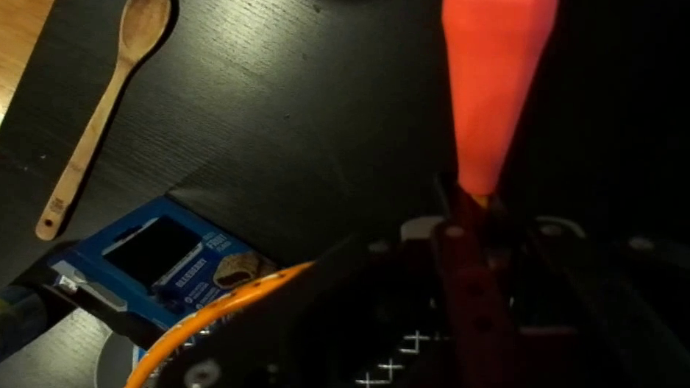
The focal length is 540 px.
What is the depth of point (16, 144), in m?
0.573
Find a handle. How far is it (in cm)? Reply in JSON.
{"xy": [70, 180], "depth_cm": 56.8}
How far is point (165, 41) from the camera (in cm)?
55.7
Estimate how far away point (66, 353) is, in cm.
60.6
